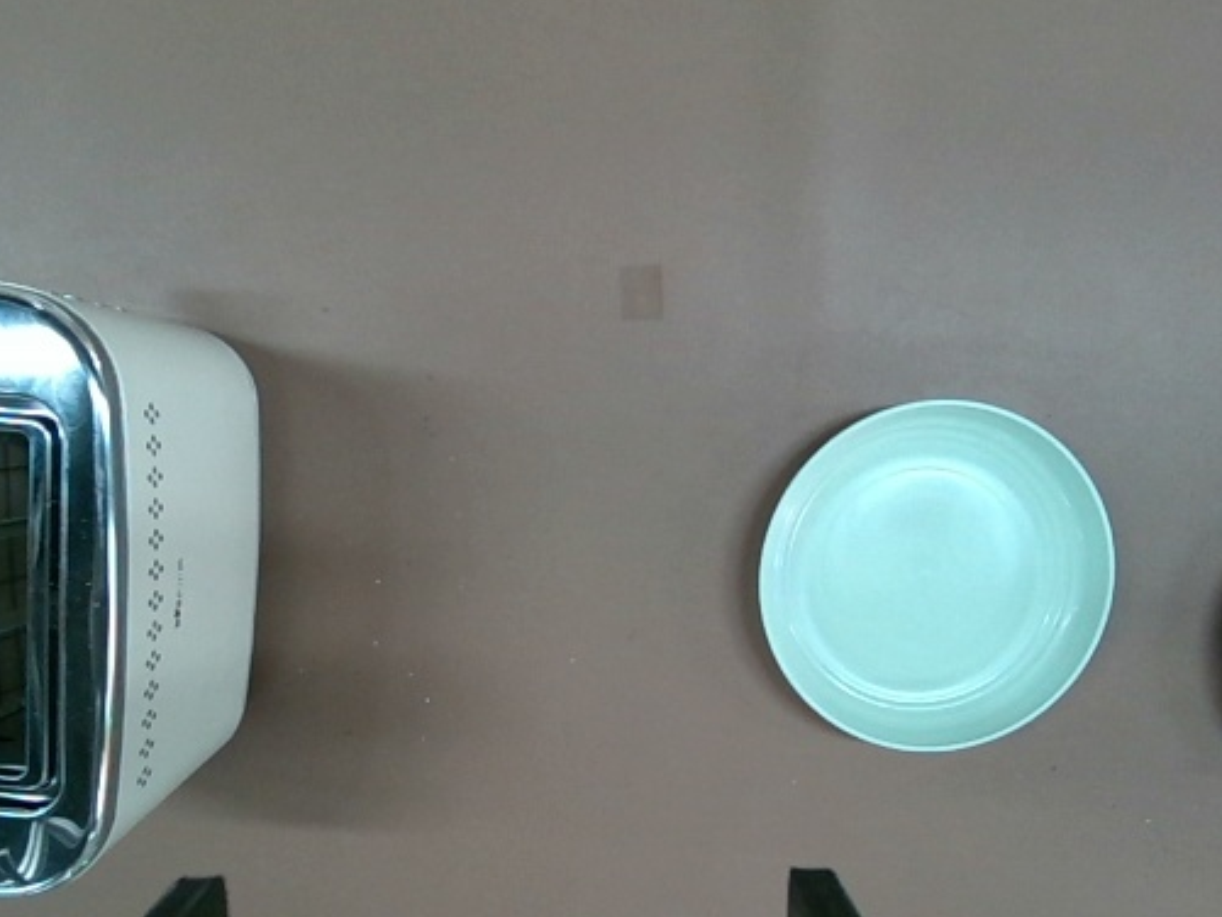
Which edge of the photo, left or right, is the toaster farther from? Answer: right
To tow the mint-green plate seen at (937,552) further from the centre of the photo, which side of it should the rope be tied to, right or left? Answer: right
